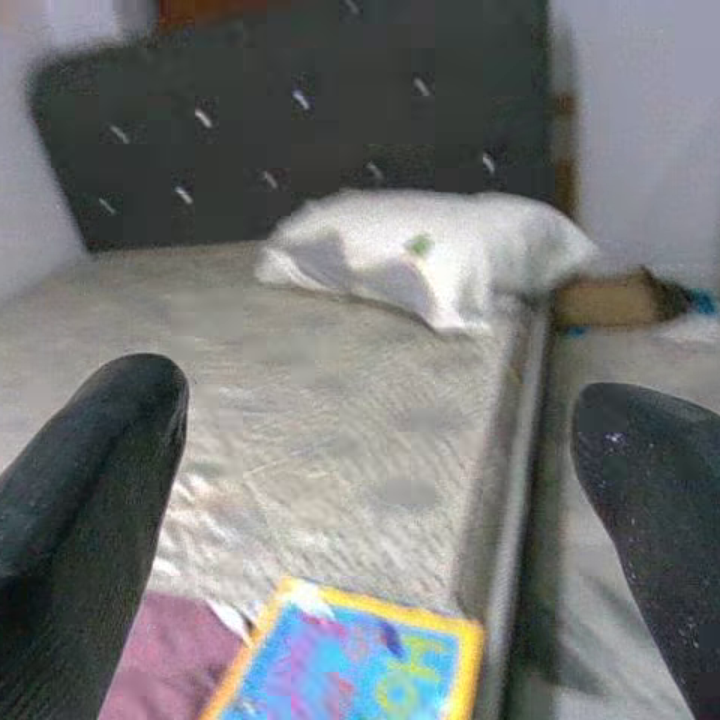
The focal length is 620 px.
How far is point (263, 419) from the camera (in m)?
0.863
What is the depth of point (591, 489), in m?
0.098
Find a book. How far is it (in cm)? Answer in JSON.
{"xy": [348, 669], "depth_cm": 48.1}
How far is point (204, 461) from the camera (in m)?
0.801
